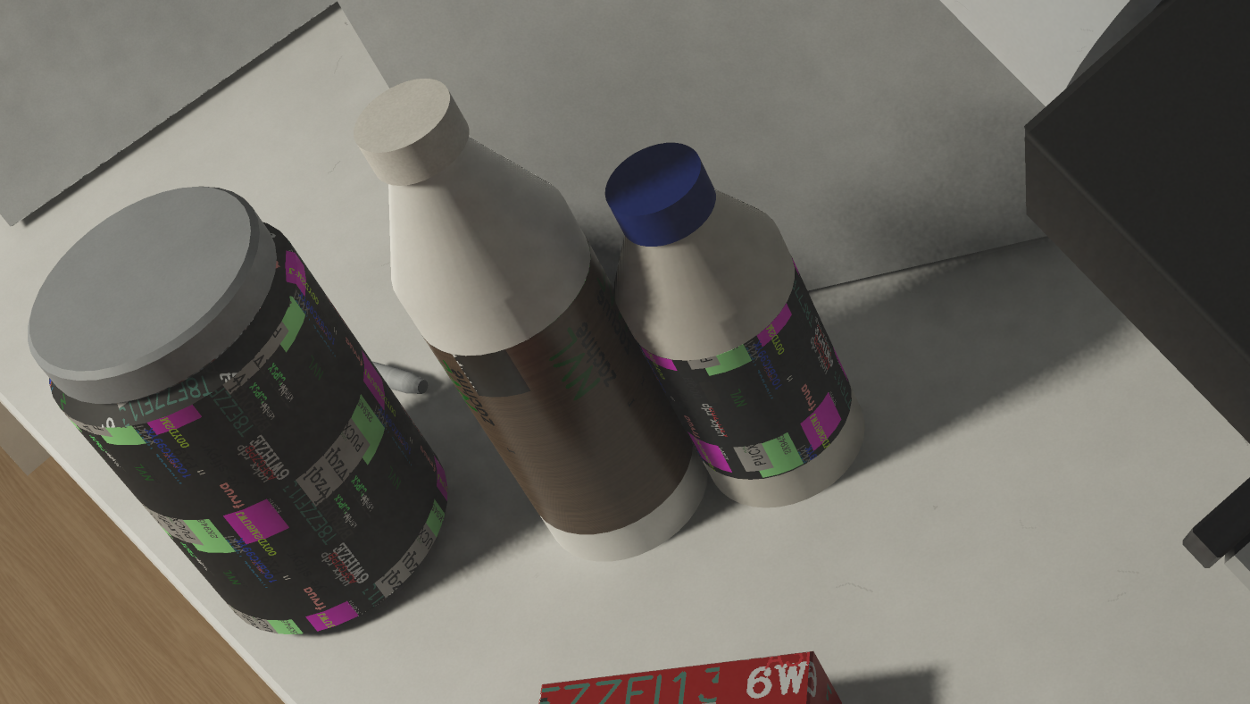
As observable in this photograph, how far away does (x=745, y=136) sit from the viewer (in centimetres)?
69.2

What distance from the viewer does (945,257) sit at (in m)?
0.726

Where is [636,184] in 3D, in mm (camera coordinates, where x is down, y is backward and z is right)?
(-49, -621, 3)

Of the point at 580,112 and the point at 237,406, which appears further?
the point at 580,112

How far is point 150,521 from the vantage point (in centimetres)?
79.6

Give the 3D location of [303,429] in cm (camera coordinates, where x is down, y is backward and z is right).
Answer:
(2.4, -66.5, -10.1)

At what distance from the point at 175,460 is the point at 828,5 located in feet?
0.801

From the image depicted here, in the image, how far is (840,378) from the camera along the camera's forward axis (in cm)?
67.4

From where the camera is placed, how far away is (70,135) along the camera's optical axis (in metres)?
0.952

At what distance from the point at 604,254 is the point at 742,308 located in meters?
0.119

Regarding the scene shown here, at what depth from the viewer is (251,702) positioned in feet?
5.189

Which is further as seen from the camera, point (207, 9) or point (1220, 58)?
point (207, 9)

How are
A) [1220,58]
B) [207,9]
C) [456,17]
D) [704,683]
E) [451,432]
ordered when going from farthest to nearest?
[207,9], [451,432], [456,17], [704,683], [1220,58]

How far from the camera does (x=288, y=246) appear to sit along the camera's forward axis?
67.3 centimetres

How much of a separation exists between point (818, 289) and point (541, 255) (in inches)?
6.28

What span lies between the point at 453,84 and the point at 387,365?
14.7cm

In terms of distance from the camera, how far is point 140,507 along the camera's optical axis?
0.803 m
